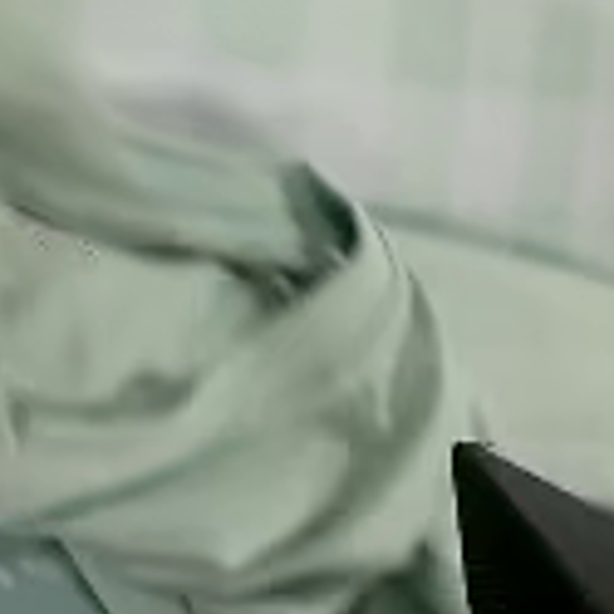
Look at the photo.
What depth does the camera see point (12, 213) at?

28.1 cm

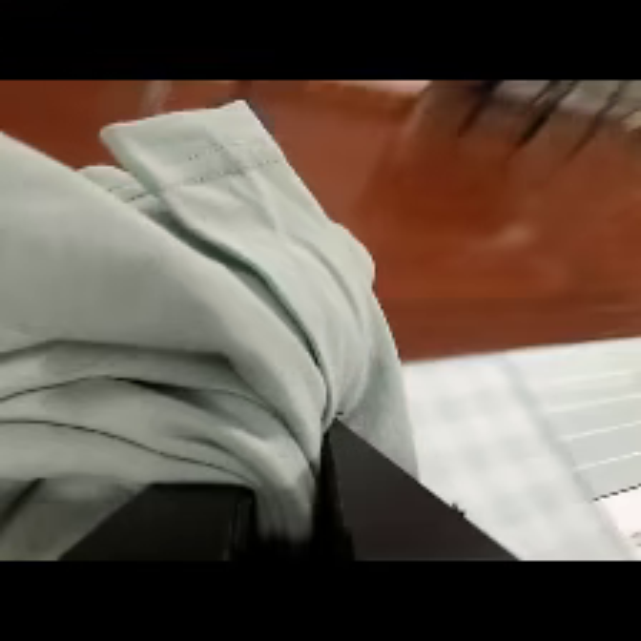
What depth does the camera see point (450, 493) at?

84.2 cm

